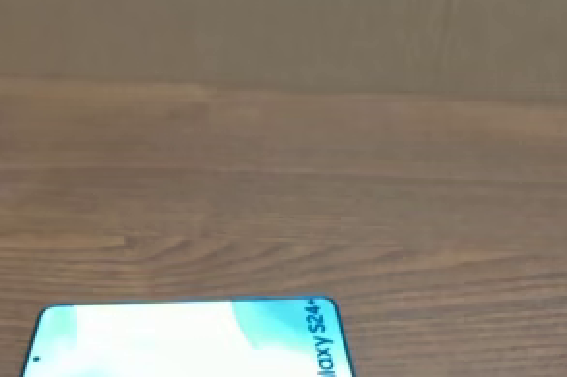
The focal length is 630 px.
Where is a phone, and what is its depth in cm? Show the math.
Location: (198, 362)
Endpoints: (24, 370), (349, 358)
Size in the image = √((349 − 24)² + (370 − 358)²) = 325 px
Real size ≈ 15.5 cm
Depth = focal length × real size ÷ size in the image = 630 × 15.5 ÷ 325 = 30.0 cm
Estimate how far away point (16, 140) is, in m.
0.503
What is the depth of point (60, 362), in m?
0.299
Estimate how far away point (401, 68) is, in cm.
61.2
